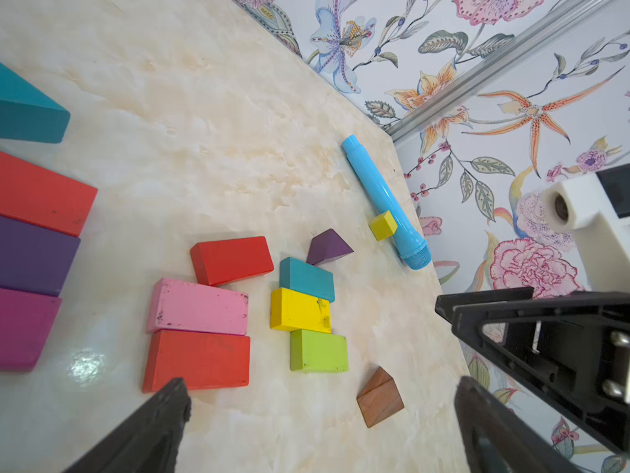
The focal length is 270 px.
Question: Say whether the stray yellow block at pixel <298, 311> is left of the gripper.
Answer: yes

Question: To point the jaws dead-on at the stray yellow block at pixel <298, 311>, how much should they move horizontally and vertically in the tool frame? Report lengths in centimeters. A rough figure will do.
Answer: The alignment correction needed for the stray yellow block at pixel <298, 311> in the tool frame is 2 centimeters to the left and 7 centimeters down.

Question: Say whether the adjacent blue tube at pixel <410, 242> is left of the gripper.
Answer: no

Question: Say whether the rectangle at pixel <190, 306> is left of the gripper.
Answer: yes

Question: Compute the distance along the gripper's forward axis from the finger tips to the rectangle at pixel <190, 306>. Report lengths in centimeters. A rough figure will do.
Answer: The forward distance from the fingertips along the tool axis to the rectangle at pixel <190, 306> is 7 centimeters.

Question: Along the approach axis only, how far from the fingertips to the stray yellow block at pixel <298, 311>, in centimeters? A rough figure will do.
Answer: Moving straight along its axis, the tool tip reaches the level of the stray yellow block at pixel <298, 311> after 12 centimeters.

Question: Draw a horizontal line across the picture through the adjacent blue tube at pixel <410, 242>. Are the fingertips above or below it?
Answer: The fingertips appear below the adjacent blue tube at pixel <410, 242> in the picture.

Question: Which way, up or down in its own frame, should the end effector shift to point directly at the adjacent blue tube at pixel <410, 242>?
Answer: In the gripper's own frame, pointing straight at the adjacent blue tube at pixel <410, 242> requires the gripper to move down.

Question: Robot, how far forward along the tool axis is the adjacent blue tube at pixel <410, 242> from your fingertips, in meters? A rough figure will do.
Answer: Along the gripper's pointing direction, the adjacent blue tube at pixel <410, 242> lies ahead of the fingertips by 0.33 meters.

